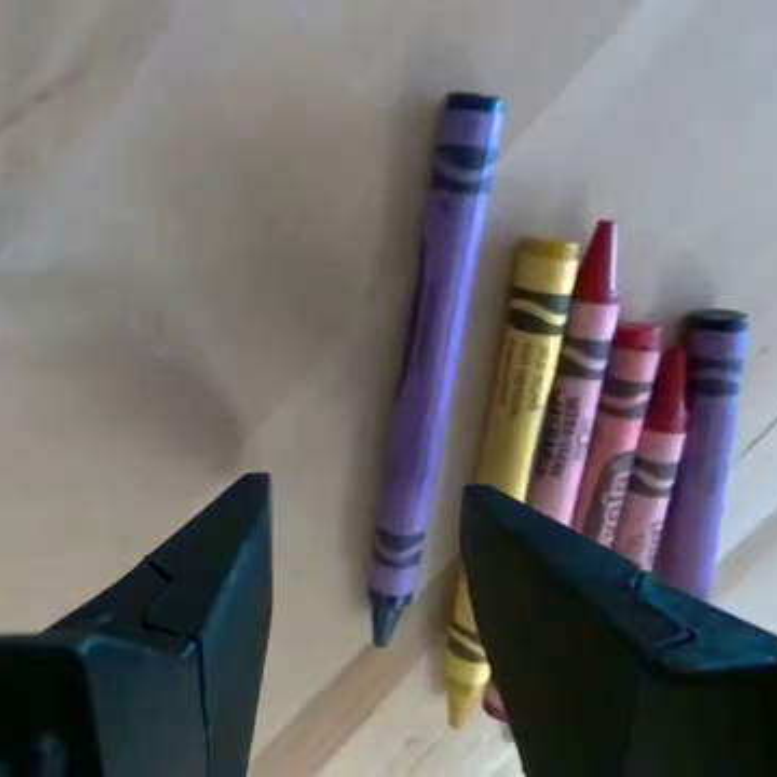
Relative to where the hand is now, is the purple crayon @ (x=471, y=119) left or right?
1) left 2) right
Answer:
2) right
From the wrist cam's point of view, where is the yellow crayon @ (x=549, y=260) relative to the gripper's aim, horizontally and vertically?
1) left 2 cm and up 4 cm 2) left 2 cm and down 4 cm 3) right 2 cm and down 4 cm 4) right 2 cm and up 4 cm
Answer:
4) right 2 cm and up 4 cm
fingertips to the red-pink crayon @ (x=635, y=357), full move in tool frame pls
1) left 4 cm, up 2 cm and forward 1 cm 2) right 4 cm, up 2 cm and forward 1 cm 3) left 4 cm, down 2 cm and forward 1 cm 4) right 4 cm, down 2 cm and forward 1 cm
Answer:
2) right 4 cm, up 2 cm and forward 1 cm
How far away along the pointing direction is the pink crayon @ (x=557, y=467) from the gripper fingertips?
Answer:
1 cm
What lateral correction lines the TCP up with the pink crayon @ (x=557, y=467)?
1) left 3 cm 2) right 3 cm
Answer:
2) right 3 cm
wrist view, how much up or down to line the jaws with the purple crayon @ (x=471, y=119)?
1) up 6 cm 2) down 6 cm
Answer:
1) up 6 cm
